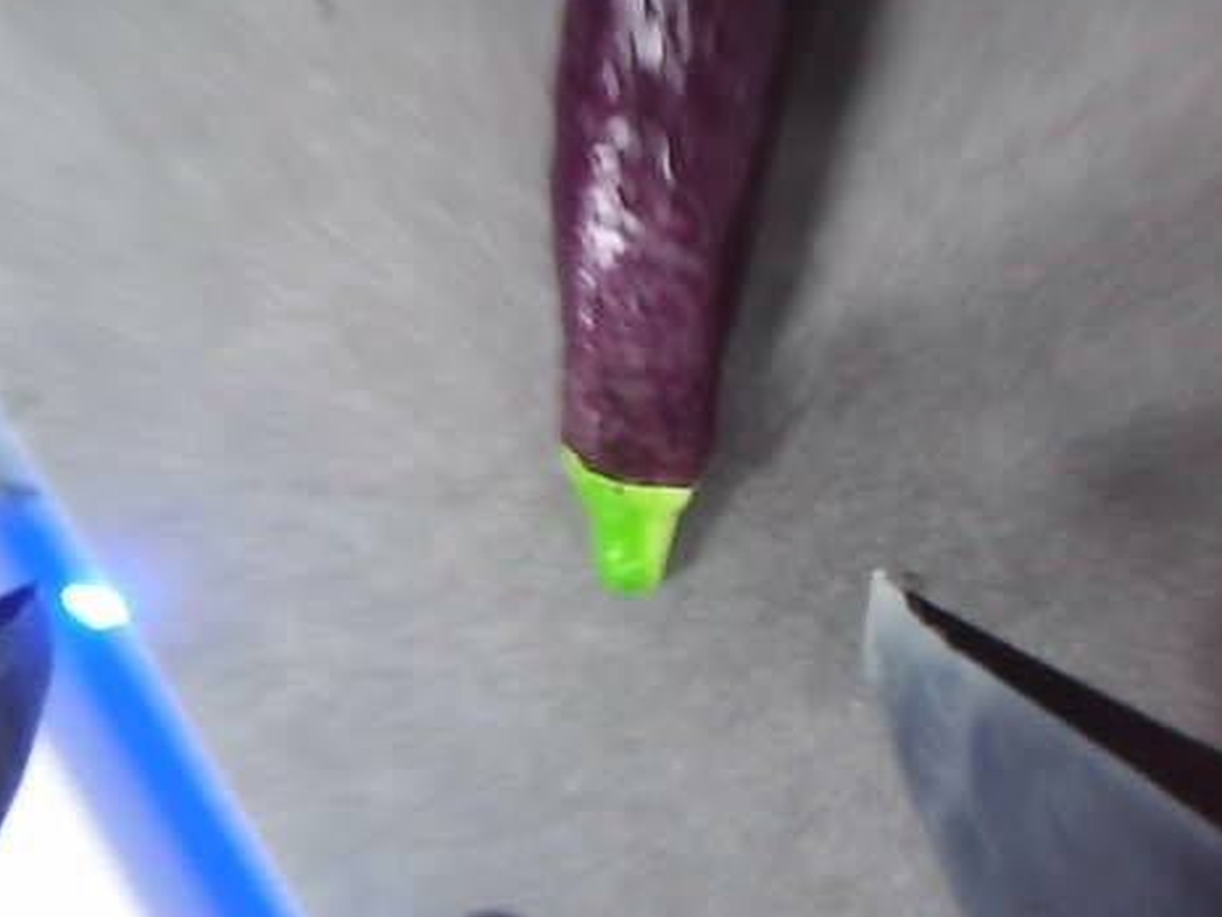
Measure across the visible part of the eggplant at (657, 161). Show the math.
True size ~ 3.4 cm
Opposite edges: (554, 143), (753, 179)
Size in pixels = sqrt((753 - 554)**2 + (179 - 143)**2) = 202 px
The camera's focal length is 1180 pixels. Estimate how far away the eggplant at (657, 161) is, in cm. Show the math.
Distance = focal length * true size / size in pixels = 1180 * 3.4 / 202 = 19.9 cm
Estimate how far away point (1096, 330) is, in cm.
20.4
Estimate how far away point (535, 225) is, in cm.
22.9
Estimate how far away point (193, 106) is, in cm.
24.6
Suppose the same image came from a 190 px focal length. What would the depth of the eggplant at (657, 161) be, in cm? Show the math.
Distance = focal length * true size / size in pixels = 190 * 3.4 / 202 = 3.2 cm
